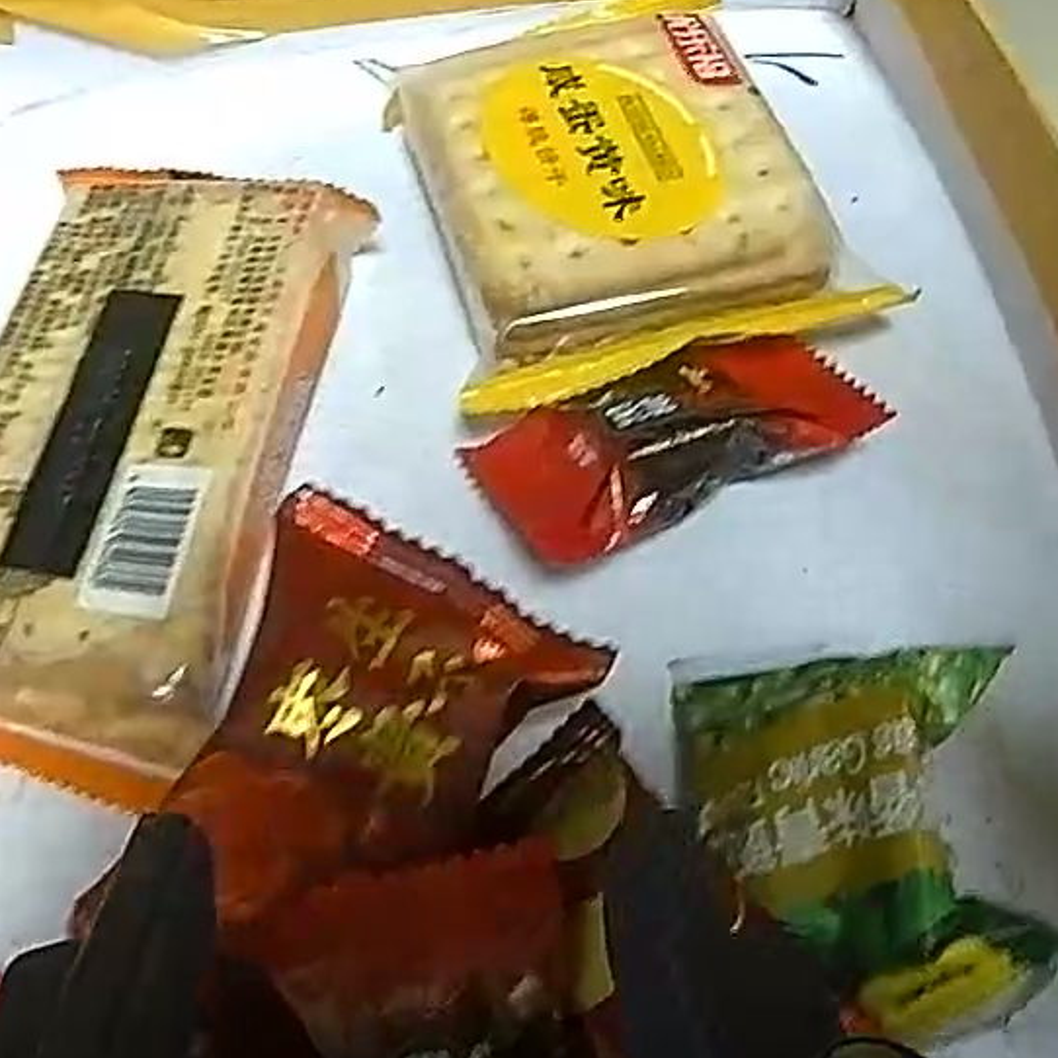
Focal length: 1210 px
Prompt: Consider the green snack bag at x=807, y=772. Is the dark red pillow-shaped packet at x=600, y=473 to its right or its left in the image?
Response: Left.

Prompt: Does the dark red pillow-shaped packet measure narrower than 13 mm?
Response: No.

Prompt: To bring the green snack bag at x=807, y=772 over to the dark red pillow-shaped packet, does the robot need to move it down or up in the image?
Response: Up.

